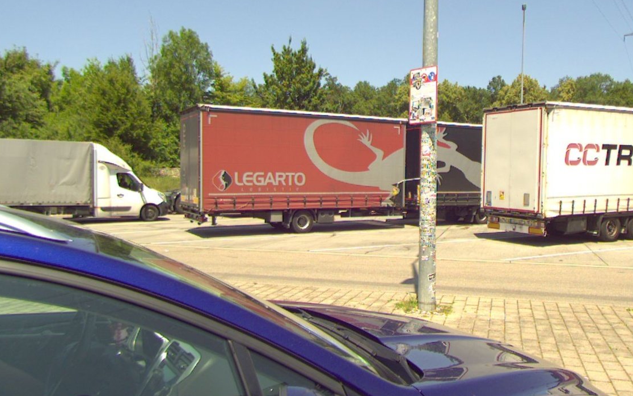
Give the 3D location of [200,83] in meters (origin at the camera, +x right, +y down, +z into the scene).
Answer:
(-8.41, -8.05, 41.62)

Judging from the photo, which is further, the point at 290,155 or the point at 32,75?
the point at 32,75

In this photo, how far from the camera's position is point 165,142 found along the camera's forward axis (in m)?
41.3

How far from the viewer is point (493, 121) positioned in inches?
669

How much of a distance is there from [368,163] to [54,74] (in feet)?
123

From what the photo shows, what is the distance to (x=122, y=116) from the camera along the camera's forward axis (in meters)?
37.4

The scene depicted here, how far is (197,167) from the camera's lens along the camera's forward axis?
1757 cm

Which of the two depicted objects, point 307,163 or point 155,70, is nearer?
point 307,163

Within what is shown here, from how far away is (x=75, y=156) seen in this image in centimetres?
2261

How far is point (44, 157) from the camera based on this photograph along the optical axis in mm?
22161

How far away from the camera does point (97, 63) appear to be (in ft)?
150

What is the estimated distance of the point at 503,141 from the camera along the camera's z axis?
16627 millimetres

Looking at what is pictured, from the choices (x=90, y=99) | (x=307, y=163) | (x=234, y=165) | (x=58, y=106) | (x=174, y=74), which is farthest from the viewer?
(x=58, y=106)

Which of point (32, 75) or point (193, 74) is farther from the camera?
point (32, 75)

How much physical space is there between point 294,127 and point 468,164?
7.84 m

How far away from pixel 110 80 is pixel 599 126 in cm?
3188

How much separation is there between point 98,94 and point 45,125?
450 cm

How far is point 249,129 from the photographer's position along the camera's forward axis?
59.9 ft

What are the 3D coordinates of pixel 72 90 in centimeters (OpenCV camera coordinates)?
(-1784, -761, 4250)

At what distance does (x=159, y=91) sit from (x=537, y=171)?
1319 inches

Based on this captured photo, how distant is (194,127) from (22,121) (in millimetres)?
26050

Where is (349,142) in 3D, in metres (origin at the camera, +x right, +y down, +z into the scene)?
(1.20, -1.90, 19.91)

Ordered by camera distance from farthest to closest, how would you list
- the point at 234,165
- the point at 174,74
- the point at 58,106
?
the point at 58,106, the point at 174,74, the point at 234,165
